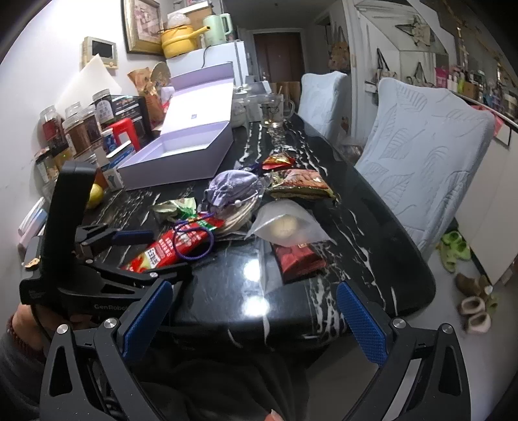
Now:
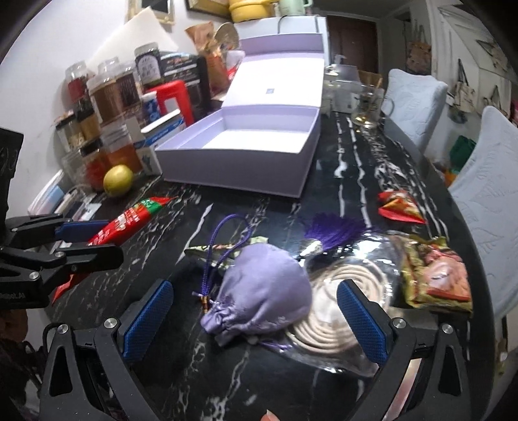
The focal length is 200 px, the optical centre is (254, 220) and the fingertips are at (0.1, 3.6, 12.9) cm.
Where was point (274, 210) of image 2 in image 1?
[198, 186]
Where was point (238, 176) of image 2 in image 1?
[174, 173]
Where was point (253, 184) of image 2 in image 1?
[184, 177]
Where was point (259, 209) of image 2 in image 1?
[189, 188]
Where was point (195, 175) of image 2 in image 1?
[146, 180]
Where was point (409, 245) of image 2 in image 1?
[274, 174]
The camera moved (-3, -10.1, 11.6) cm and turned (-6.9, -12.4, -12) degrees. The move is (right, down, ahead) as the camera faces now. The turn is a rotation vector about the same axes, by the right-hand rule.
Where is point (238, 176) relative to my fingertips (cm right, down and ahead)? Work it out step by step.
Same point in image 1: (174, 173)
Lens distortion: too large to triangulate
Depth by eye ≈ 24.5 cm
Right of the camera ≈ -2.0 cm
Down from the camera ≈ -5.6 cm
Offset = (right, down, depth) − fingertips = (-2.0, -5.6, 24.5) − (0.1, 3.6, 12.9) = (-2.1, -9.2, 11.6) cm
Is that point where the fingertips would close? no
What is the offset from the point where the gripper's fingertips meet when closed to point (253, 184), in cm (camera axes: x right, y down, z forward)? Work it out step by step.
Same point in image 1: (184, 177)
Lens distortion: too large to triangulate
Depth by eye ≈ 24.6 cm
Right of the camera = (x − centre x) × depth ÷ focal length = (253 − 254) × 24.6 ÷ 200 = -0.1 cm
Down from the camera = (y − centre y) × depth ÷ focal length = (184 − 220) × 24.6 ÷ 200 = -4.4 cm
Offset = (right, down, depth) − fingertips = (-0.1, -4.4, 24.6) − (0.1, 3.6, 12.9) = (-0.2, -8.0, 11.7) cm
Is that point where the fingertips would close? no
